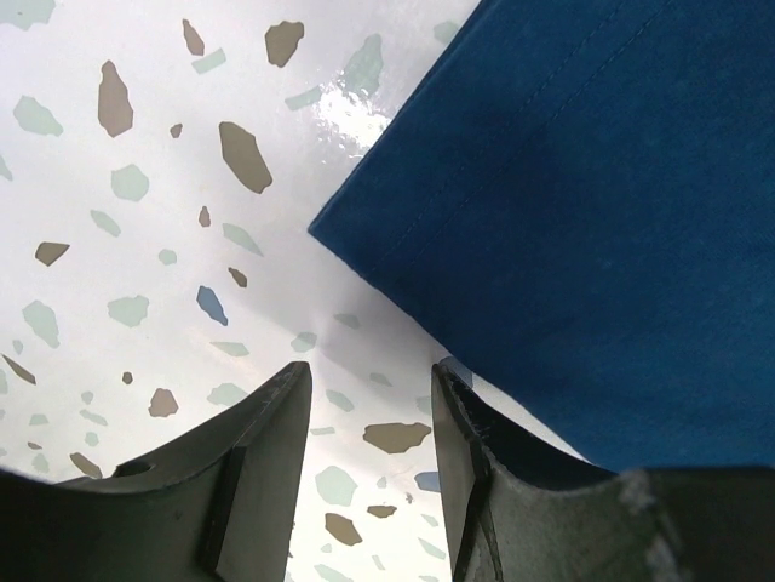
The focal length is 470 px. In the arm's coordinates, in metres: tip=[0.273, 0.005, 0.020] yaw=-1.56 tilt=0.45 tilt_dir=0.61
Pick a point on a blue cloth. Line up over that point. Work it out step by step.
Blue cloth: pixel (563, 203)
Where the gripper would land: (378, 355)
Error right in the picture: about 0.050 m
Error up in the picture: about 0.055 m
Picture right, in the arm's axes = (cos(yaw), sin(yaw)) = (cos(-1.56), sin(-1.56)) = (0.011, -1.000)
Picture up, in the arm's axes = (-sin(yaw), cos(yaw)) = (1.000, 0.011)
Move = error right * picture right + error up * picture up = 0.050 * (0.011, -1.000) + 0.055 * (1.000, 0.011) = (0.056, -0.049) m
Goal = tip + move = (0.273, 0.005) + (0.056, -0.049) = (0.329, -0.044) m
Distance to move = sqrt(0.056^2 + (-0.049)^2) = 0.074 m
Lined up to begin with (within 0.02 m)? 0.074 >= 0.02, so no
